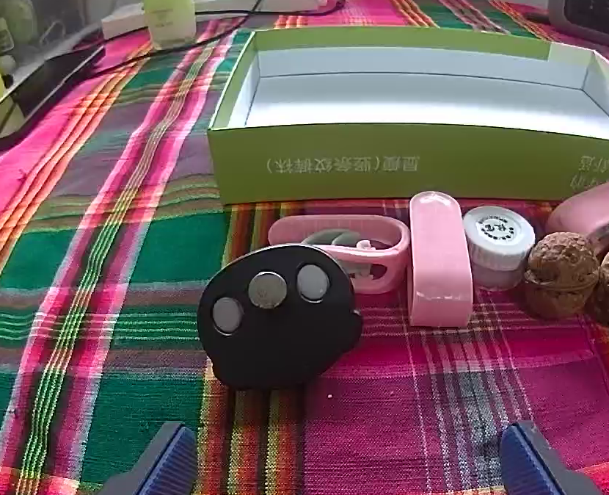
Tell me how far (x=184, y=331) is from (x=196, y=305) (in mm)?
11

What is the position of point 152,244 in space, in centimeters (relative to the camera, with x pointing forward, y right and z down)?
(17.8, -6.2, -0.3)

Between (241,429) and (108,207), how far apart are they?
0.133 meters

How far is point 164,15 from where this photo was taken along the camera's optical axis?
364mm

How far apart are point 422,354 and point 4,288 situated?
0.175 meters

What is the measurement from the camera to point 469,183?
0.176 m

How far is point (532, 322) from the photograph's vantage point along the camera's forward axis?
13.6 centimetres

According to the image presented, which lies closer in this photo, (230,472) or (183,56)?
(230,472)

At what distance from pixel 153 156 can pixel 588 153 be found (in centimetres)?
21.0

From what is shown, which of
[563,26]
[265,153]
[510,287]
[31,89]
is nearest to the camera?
[510,287]

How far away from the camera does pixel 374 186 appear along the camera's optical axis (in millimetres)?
180

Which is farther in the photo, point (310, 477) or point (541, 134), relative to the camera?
point (541, 134)

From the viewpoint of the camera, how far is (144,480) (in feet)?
0.267

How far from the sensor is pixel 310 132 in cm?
16.4

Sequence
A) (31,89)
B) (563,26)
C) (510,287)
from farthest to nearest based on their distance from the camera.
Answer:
1. (563,26)
2. (31,89)
3. (510,287)

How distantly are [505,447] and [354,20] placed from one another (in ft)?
1.350

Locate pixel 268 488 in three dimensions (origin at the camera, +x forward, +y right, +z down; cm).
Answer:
(10.4, -1.0, 6.1)

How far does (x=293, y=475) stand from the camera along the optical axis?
10.6 cm

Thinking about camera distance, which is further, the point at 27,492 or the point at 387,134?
the point at 387,134

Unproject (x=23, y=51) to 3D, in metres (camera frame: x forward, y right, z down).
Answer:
(0.470, -0.369, -0.267)

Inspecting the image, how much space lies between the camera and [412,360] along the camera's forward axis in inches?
5.09

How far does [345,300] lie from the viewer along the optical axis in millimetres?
126

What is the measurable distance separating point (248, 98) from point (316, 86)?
0.161 feet
